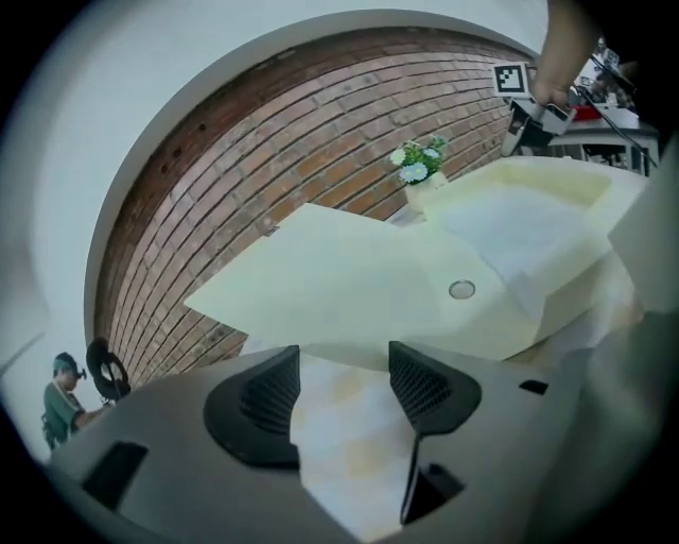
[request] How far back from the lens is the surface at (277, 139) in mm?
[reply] 381
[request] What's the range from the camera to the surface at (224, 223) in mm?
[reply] 427
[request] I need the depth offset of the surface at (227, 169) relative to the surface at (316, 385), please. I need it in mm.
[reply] 185
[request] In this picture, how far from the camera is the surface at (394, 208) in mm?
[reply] 504
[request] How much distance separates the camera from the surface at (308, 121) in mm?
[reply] 376
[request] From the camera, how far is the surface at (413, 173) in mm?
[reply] 304
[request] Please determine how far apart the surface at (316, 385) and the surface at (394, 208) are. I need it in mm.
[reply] 521
